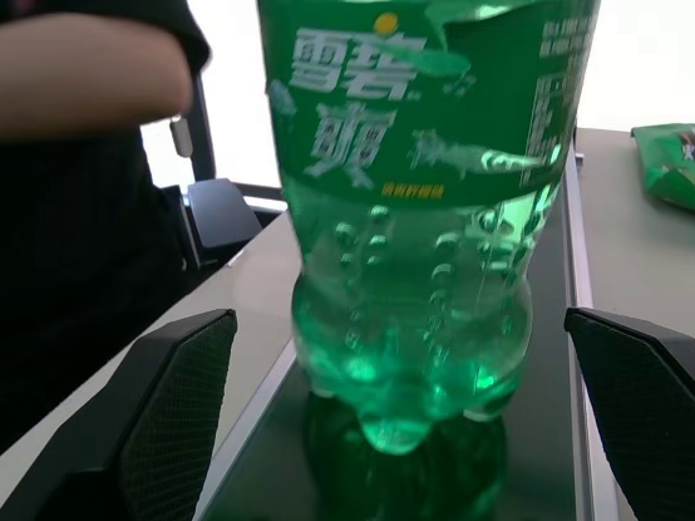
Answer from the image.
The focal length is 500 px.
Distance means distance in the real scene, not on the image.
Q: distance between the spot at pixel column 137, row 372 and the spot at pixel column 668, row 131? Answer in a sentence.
Measured point to point, the spot at pixel column 137, row 372 and the spot at pixel column 668, row 131 are 510mm apart.
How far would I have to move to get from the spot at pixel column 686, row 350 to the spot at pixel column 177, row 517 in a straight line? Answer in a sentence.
The distance of the spot at pixel column 686, row 350 from the spot at pixel column 177, row 517 is about 77mm.
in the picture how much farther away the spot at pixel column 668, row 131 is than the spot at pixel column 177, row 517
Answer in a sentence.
Compared with the spot at pixel column 177, row 517, the spot at pixel column 668, row 131 is farther from the lens by 374mm.
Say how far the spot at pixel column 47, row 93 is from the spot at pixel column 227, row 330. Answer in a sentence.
The distance from the spot at pixel column 47, row 93 to the spot at pixel column 227, row 330 is 306mm.
